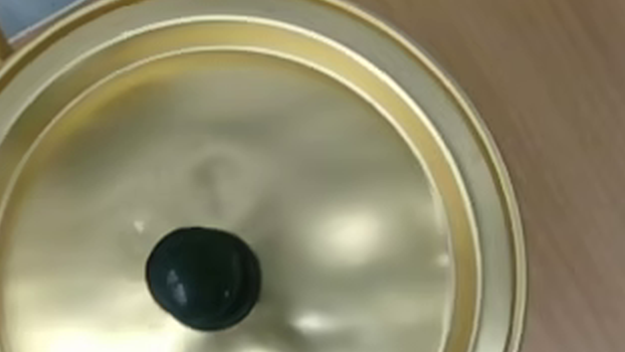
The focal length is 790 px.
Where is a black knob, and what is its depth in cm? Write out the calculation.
Position in the image: (205, 278)
Endpoints: (145, 279), (262, 279)
Apparent size = 262 - 145 = 117 px
Physical size ≈ 3.0 cm
Depth = focal length * physical size / apparent size = 790 * 3.0 / 117 = 20.3 cm
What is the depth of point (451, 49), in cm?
29.2
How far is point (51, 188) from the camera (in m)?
0.228
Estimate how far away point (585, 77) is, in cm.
28.8
